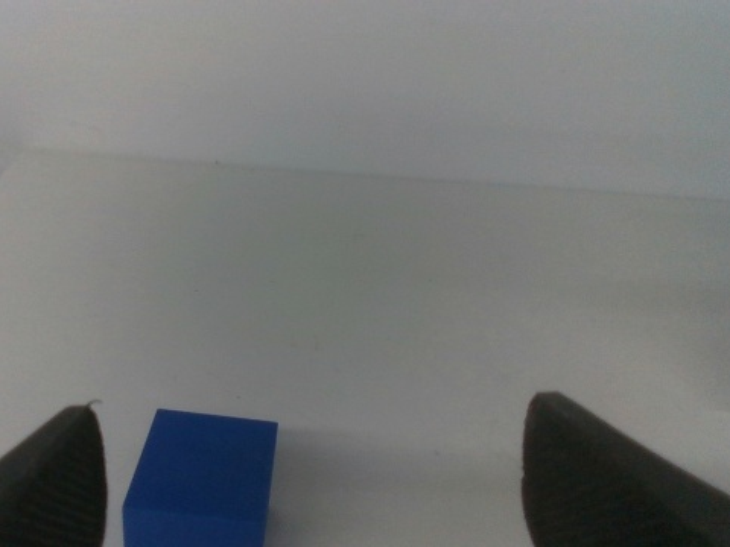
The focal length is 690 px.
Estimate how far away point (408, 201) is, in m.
0.589
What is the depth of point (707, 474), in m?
0.345
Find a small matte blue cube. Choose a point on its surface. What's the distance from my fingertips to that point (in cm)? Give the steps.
Where the fingertips would meet: at (319, 442), depth ≈ 11.9 cm
Small matte blue cube: at (196, 500), depth ≈ 24.9 cm
Forward = object depth - fingertip depth = 24.9 - 11.9 = 13.0 cm
Right of the fingertips ≈ -4.0 cm
Down from the fingertips ≈ 5.2 cm
Distance = sqrt(forward^2 + right^2 + down^2) = sqrt(13.0^2 + (-4.0)^2 + 5.2^2) = 14.6 cm
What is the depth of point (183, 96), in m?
0.590
